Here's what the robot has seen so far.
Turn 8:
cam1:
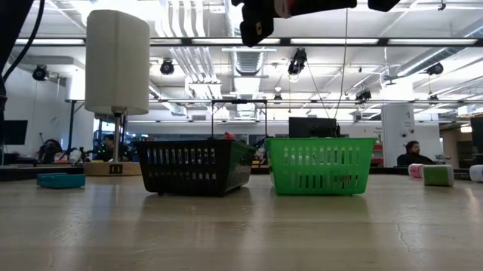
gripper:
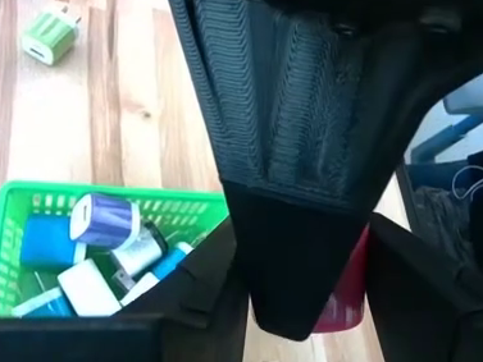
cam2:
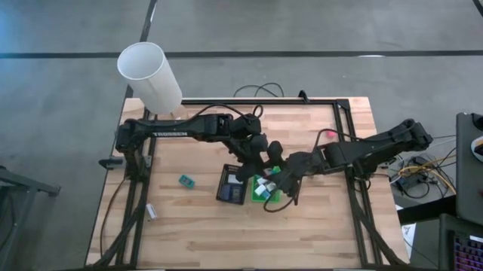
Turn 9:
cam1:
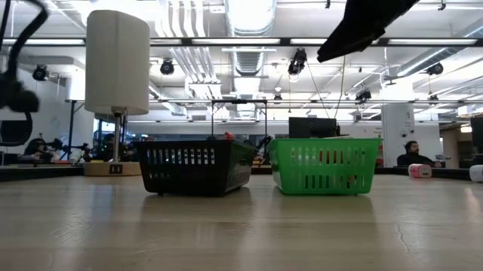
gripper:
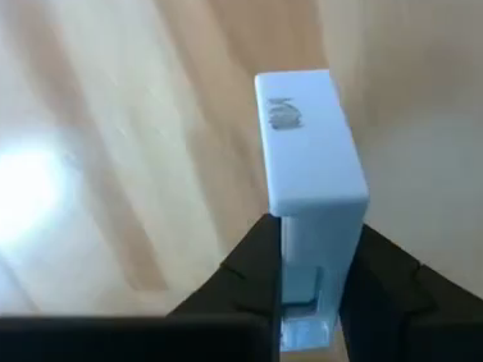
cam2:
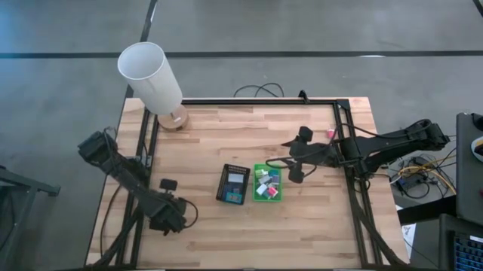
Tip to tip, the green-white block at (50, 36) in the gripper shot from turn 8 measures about 46 mm.
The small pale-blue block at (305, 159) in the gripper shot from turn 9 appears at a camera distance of 71 mm.
